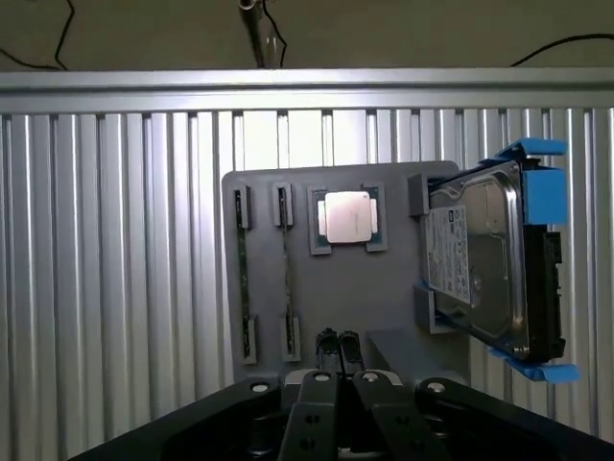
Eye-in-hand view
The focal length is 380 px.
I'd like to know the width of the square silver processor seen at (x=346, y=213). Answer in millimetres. 48 millimetres
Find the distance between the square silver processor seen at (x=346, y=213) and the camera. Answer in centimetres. 31.2 centimetres
